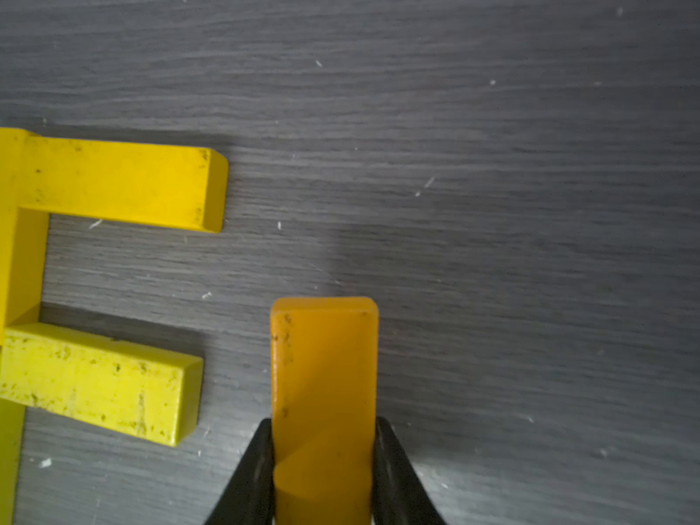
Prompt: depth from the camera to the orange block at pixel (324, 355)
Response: 7.5cm

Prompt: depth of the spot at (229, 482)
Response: 6.6cm

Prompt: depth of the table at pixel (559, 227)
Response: 10.9cm

